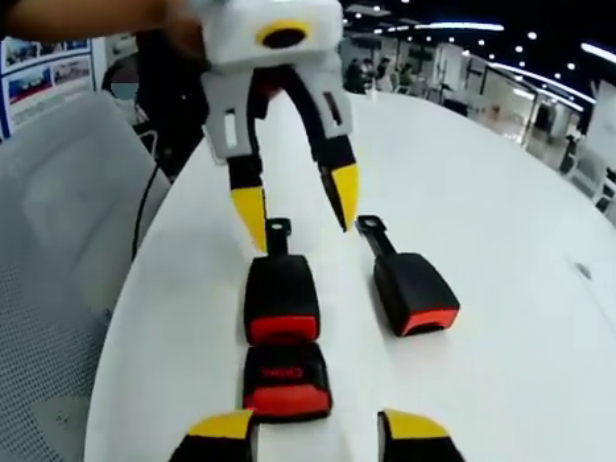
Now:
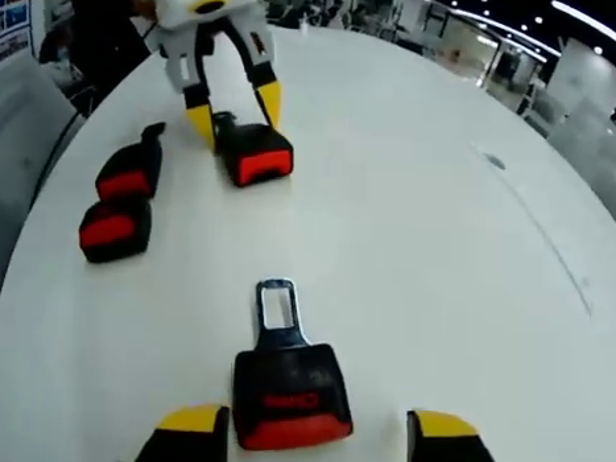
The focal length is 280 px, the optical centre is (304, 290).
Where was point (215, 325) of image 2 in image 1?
out of view
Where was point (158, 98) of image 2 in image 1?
hidden
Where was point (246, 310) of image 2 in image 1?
out of view
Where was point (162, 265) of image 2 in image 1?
[341, 425]
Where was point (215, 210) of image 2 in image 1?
[385, 357]
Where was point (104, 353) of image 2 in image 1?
out of view
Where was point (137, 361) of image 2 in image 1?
out of view
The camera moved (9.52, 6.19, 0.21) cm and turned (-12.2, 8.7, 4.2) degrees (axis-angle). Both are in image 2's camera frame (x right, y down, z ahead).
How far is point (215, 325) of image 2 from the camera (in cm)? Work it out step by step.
Same point in image 1: out of view, so can't triangulate
Estimated depth ≈ 15.1 cm
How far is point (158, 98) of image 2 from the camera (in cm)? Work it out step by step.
Same point in image 1: hidden, so can't triangulate
Estimated depth ≈ 31.9 cm
